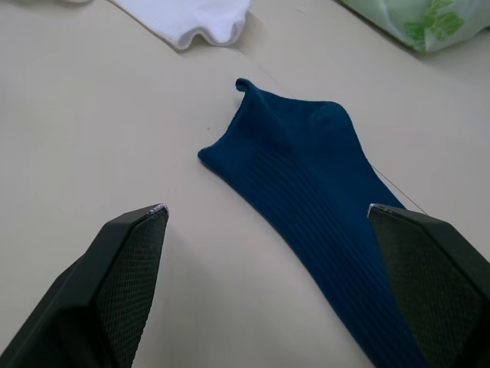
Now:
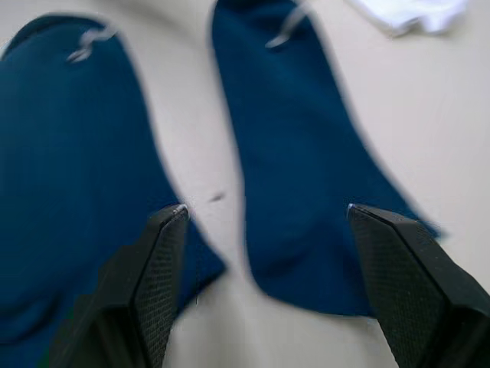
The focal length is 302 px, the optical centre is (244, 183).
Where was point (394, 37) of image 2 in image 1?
[182, 50]
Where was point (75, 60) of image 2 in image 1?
out of view
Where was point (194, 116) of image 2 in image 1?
out of view
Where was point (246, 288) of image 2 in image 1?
out of view
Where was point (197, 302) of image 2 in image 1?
out of view
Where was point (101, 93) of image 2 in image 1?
out of view
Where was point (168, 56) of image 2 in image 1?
out of view
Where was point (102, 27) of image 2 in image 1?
out of view
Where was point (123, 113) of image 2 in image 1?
out of view
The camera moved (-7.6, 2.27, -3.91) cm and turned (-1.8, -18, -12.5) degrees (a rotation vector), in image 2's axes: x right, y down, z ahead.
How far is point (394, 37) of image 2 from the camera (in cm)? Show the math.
In image 1: (182, 50)
Lens distortion: small
Without the rotation = (182, 50) rotated by (1.8, 18, 12.5) degrees = (309, 38)
Parallax in x = 309 - 394 = -85 px
Pixels from centre = 309 - 244 = 65 px
Depth = (focal length * move right - pixels from centre * move ahead) / parallax = (302 * (-7.6) - 65 * (-3.91)) / (-85) = (-2295.2 - (-254.15)) / (-85) = -2041.05 / (-85) = 24.0 cm
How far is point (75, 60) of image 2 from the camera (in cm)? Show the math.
In image 1: out of view, so can't triangulate
Depth by eye: about 17.5 cm
